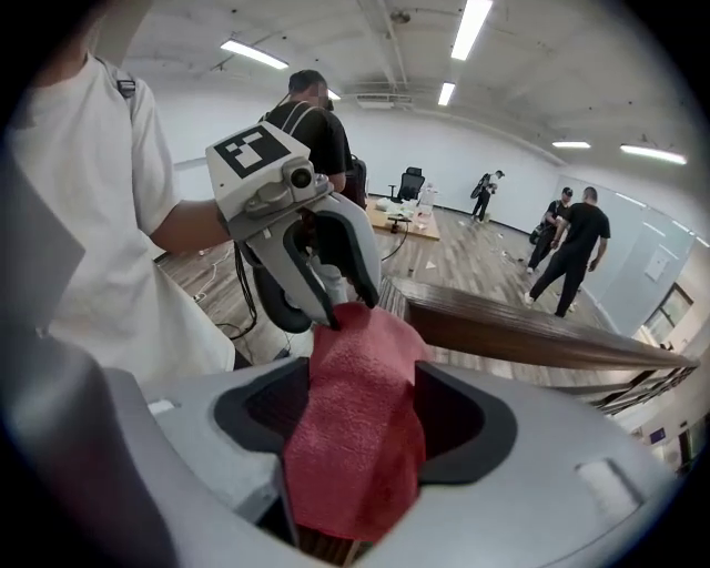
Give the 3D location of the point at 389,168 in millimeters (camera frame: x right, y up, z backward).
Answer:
(855, 3152, -4167)

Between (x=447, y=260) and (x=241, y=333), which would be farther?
(x=447, y=260)

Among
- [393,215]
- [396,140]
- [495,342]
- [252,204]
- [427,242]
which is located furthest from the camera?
[396,140]

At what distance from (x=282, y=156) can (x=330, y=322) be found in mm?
137

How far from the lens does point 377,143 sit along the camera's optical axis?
12.790ft

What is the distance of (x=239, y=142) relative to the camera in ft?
0.340

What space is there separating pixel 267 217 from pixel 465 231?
12.924 feet

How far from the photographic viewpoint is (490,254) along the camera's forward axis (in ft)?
8.090

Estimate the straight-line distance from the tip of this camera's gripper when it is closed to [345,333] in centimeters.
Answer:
1.8

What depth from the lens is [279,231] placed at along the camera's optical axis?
0.396 feet

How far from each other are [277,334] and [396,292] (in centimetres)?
124.4

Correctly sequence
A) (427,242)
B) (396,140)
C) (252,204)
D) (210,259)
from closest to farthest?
(252,204), (427,242), (210,259), (396,140)

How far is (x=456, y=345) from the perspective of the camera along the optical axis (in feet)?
0.637

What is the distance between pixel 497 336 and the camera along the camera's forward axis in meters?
0.173

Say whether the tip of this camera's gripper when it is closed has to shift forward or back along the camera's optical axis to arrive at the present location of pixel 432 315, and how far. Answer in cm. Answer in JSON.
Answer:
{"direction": "forward", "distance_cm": 7.5}

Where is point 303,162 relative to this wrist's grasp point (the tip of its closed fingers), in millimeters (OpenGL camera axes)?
(-39, 149, -11)

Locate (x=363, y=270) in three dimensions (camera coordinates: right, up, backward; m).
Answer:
(0.003, 0.007, -0.118)

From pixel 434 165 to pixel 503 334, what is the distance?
204.02 inches

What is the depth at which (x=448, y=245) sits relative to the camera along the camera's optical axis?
2.525 m

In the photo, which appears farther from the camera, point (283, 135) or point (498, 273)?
point (498, 273)

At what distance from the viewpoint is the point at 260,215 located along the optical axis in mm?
117

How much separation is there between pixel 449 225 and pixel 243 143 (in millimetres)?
3944

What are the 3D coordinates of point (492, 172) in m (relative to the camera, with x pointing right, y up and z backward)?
(3.602, 2.944, -3.403)

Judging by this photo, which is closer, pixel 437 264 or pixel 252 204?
pixel 252 204

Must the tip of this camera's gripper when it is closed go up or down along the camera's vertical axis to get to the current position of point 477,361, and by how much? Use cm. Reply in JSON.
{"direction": "down", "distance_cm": 56.2}

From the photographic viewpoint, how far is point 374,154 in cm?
407.8

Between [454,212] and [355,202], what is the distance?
4.531 meters
